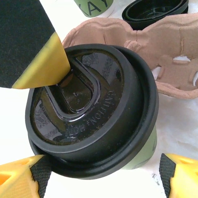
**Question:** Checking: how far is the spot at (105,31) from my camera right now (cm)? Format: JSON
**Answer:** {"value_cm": 23.6}

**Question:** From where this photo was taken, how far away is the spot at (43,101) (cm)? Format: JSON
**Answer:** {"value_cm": 10.4}

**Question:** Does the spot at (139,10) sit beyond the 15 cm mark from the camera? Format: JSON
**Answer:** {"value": true}

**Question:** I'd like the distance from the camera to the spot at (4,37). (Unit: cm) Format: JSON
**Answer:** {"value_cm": 6.7}

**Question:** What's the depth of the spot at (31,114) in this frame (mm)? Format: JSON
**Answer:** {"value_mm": 102}

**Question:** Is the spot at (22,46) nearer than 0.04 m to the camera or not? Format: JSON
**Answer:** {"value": false}

